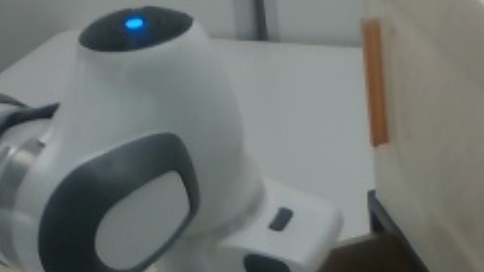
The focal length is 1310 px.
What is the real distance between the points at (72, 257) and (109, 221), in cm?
3.0
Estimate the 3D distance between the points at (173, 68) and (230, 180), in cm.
9.0
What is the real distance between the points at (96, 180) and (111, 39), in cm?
8.6
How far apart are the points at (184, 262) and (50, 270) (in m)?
0.119
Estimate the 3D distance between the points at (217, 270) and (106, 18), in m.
0.172
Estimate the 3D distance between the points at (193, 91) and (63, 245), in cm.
12.1
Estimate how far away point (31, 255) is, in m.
0.755
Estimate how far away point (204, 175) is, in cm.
80.2
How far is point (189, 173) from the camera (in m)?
0.781
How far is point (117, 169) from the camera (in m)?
0.745
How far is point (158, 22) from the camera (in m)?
0.769
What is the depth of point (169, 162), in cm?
76.1
